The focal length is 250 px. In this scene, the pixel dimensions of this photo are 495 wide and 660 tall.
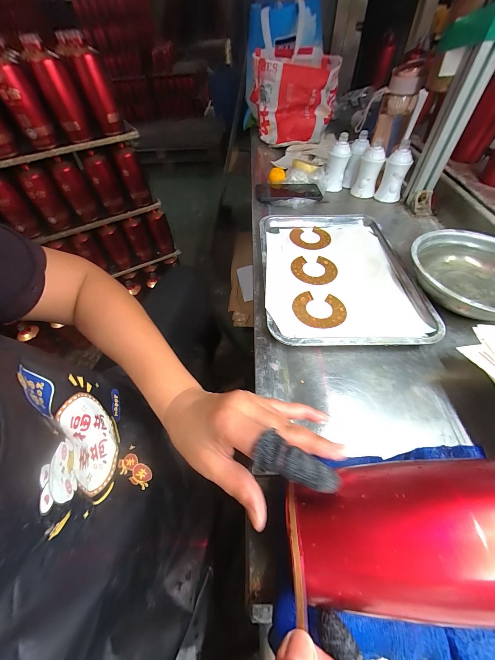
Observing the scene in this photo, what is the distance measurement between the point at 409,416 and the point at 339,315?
166 mm

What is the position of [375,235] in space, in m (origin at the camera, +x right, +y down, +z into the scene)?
(0.266, -0.196, 0.521)

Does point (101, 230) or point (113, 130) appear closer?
point (113, 130)

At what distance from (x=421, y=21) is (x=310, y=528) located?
191.7 centimetres

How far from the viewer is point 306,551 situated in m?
0.15

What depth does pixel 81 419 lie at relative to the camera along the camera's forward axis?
224 millimetres

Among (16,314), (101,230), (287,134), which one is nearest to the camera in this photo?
(16,314)

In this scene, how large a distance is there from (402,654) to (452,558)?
0.272 ft

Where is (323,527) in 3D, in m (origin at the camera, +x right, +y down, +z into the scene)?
(0.049, 0.127, 0.162)

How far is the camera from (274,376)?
33.1cm

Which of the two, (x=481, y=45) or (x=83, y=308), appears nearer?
(x=83, y=308)

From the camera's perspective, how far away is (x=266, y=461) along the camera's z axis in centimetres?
17.4

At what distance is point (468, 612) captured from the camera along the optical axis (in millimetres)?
140

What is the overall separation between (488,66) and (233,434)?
2.343 feet

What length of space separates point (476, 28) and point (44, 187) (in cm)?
113.2

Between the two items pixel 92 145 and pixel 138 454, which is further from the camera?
pixel 92 145

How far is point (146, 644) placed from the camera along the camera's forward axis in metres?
0.21

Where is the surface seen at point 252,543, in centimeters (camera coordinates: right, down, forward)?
(0.4, 18.5, 21.8)

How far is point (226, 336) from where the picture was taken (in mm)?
1185

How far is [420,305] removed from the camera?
395 mm

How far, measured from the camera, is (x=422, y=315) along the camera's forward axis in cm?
38.5

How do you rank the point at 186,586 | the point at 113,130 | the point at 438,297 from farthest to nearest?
the point at 113,130 → the point at 438,297 → the point at 186,586

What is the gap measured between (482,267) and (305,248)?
30.4 centimetres
